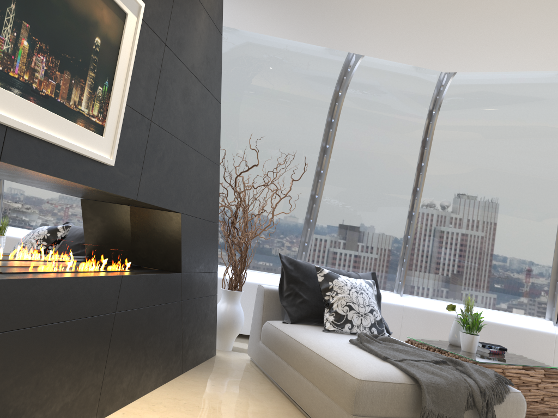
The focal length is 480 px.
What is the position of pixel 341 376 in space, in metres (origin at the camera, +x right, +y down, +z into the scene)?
(0.35, 0.94, 2.69)

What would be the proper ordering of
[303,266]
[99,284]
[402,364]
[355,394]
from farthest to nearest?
[303,266] → [402,364] → [355,394] → [99,284]

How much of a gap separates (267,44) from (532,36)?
253 centimetres

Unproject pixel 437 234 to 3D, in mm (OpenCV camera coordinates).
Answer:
(1910, 312, 5832)

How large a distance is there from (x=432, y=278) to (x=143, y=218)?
13.0 feet

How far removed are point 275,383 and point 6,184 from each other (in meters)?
2.41

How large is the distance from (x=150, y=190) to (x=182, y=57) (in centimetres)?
82

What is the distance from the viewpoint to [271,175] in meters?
5.67

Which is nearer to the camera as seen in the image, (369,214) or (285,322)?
(285,322)

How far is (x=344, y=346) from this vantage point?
323 centimetres

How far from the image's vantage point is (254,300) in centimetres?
537

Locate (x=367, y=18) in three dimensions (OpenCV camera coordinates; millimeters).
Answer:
(688, -1480, 3755)

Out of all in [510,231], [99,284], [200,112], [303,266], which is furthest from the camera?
[510,231]

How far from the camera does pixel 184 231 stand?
128 inches

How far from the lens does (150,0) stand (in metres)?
2.43

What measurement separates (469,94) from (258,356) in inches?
142

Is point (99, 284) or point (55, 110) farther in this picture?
point (99, 284)

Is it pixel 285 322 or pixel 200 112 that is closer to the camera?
pixel 200 112

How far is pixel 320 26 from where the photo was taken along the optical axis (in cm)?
401

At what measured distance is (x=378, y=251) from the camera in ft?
19.7

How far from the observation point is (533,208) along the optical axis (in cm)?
535

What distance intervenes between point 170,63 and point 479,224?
423 centimetres

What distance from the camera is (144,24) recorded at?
240 cm
